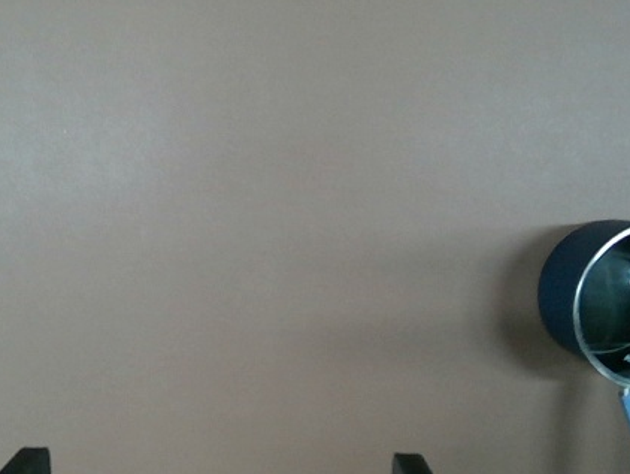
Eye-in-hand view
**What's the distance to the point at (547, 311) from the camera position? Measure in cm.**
65.2

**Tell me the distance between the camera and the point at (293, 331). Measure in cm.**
64.4

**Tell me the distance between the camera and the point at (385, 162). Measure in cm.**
64.5

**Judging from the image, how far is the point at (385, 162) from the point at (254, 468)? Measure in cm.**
37.6

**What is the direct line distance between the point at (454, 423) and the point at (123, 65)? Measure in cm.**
54.3

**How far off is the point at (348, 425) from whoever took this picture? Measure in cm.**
65.9

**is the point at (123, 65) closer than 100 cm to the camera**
yes

